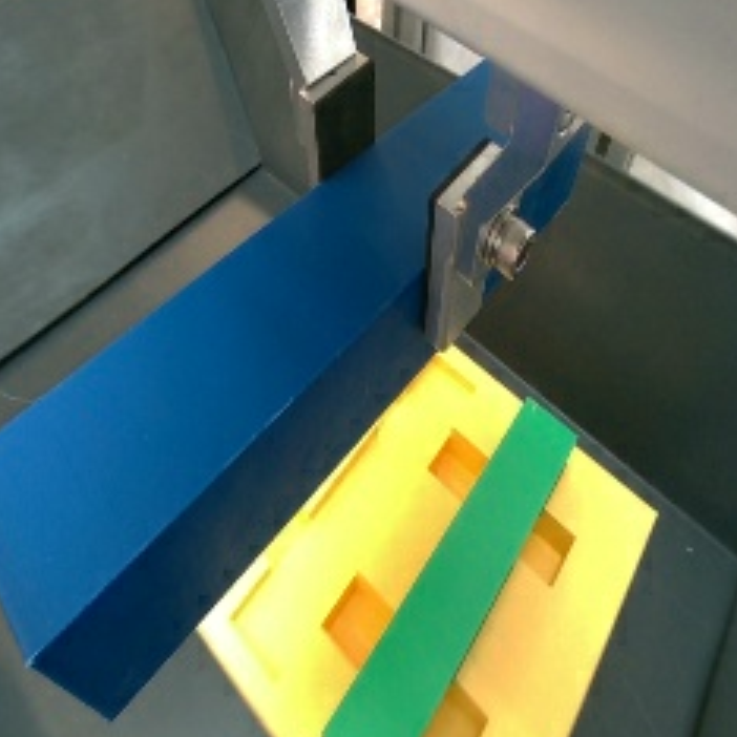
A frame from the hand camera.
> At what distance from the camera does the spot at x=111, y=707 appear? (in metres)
Roughly 0.108 m.
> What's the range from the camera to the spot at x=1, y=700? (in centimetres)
Roughly 30.6 cm.
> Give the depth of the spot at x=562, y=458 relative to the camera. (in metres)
Roughly 0.306 m.
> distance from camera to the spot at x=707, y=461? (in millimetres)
Roughly 353 mm.
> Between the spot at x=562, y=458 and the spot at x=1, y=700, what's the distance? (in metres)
Roughly 0.370 m.
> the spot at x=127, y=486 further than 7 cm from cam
Yep.
